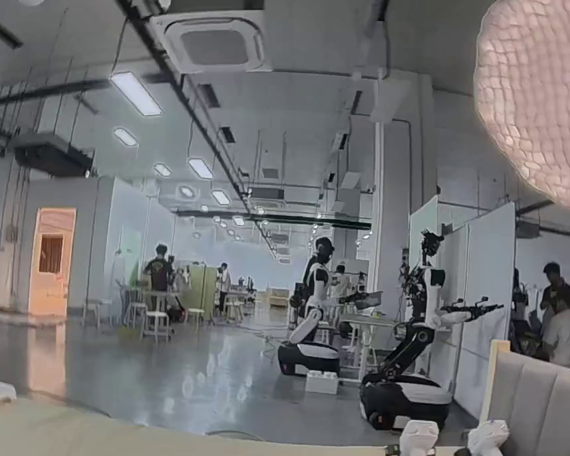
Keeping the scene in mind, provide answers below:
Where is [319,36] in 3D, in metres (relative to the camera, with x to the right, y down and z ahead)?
(0.624, -3.204, 5.855)

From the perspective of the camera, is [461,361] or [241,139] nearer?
[461,361]

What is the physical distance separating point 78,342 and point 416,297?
4.341 m

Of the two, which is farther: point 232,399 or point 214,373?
point 214,373

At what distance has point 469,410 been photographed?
2813mm

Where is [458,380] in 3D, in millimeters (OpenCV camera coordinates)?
(1725, 1397, 3227)

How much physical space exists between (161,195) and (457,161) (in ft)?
20.667

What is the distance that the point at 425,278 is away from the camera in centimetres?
267.7

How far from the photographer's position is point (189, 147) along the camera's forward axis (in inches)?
307.58

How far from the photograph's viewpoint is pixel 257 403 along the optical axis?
2983mm

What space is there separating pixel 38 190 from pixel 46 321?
2.973 meters

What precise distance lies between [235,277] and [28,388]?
17.456 feet

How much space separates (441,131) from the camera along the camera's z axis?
7.223 meters

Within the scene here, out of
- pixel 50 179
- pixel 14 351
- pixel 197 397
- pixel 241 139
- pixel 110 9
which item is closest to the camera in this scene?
pixel 197 397

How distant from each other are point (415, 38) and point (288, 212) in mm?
4346

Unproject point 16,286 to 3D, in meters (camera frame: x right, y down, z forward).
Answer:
(-5.511, 0.993, 6.393)

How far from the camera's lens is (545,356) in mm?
2743

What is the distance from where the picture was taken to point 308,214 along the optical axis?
8.162 meters

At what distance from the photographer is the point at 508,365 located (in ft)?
3.404

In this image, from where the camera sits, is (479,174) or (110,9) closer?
(110,9)

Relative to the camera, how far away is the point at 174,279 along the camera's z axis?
23.067ft

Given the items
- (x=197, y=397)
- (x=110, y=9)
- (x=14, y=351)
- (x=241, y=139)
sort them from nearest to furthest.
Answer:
(x=197, y=397) < (x=14, y=351) < (x=110, y=9) < (x=241, y=139)

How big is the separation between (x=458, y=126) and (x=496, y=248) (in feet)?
17.133
